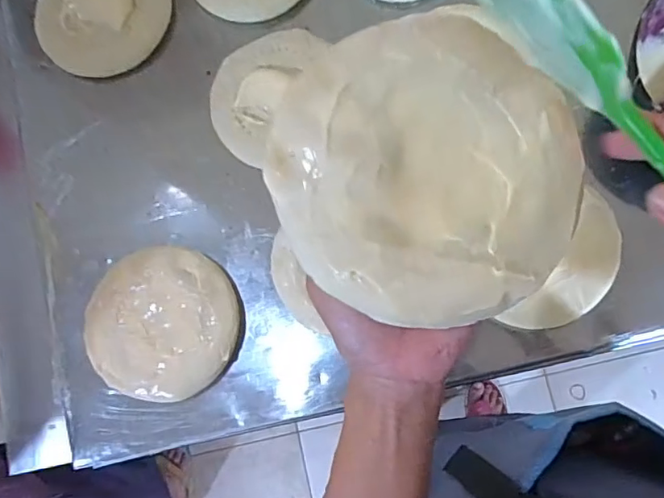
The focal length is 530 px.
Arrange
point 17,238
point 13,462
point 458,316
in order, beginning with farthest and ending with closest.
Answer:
point 17,238, point 13,462, point 458,316

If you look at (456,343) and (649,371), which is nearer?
(456,343)

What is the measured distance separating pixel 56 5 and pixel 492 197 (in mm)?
569

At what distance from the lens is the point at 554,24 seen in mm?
196

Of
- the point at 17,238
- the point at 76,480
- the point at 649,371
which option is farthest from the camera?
the point at 649,371

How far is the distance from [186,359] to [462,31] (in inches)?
15.59

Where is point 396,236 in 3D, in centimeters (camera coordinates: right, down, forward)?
(3.0, -0.5, 24.4)

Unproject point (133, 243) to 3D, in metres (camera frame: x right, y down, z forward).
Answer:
(-0.210, -0.003, 0.595)

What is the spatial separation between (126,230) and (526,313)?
0.423m

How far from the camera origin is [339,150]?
0.808 ft

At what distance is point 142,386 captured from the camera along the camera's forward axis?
1.731 feet

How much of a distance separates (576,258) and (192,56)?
0.468m

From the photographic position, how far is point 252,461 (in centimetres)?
126.5

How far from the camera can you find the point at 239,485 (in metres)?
1.266

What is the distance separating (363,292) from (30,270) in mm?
610

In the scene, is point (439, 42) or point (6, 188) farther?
point (6, 188)

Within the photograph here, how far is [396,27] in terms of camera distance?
0.840 feet

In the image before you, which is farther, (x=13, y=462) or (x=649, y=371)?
(x=649, y=371)

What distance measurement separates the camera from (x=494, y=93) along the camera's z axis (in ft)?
0.844

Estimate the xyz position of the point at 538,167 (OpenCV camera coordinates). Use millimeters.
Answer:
(100, -39, 255)

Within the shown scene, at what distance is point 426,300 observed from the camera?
243mm

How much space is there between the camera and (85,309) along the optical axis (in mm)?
551

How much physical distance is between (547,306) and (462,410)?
2.491ft
